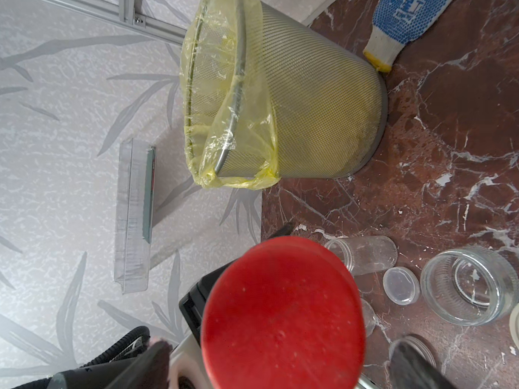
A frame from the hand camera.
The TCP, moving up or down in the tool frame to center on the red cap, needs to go 1.2 centimeters up.
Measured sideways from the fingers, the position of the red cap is 0.1 centimeters to the right.
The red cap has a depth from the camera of 9.0 centimeters.
